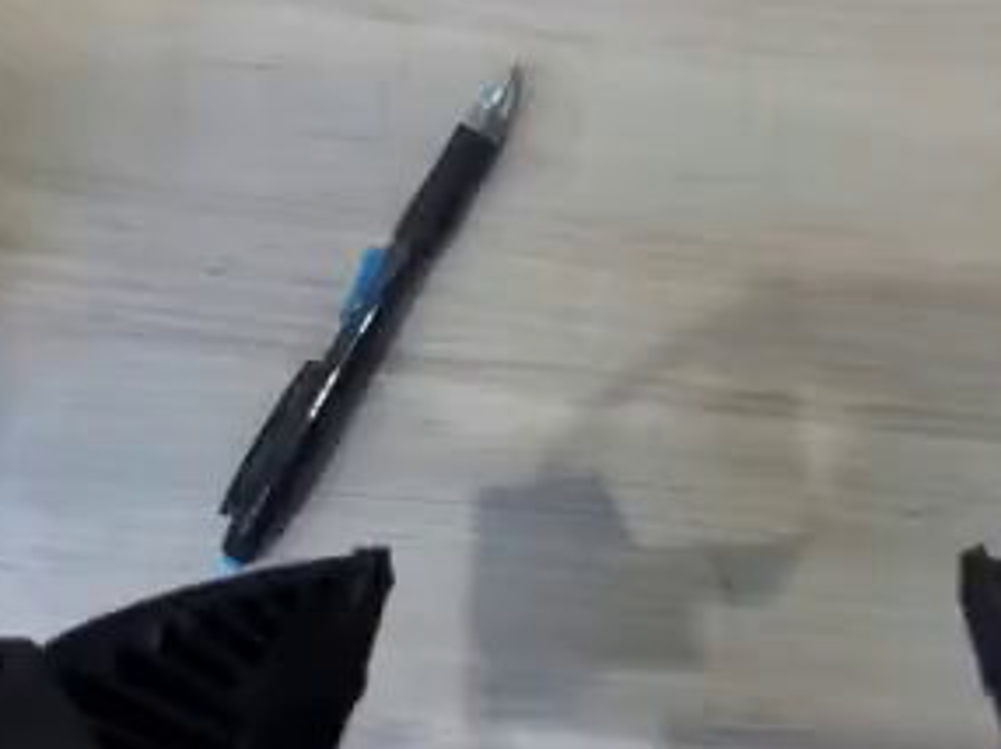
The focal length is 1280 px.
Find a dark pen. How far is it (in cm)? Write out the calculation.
Pixel: (302, 432)
Opposite edges: (228, 559), (501, 82)
Size in the image = √((501 - 228)² + (559 - 82)²) = 550 px
True size ≈ 14.3 cm
Distance = focal length · true size / size in the image = 1280 · 14.3 / 550 = 33.3 cm
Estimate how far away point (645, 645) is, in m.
0.339
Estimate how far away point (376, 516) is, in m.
0.339
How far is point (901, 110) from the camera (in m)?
0.328
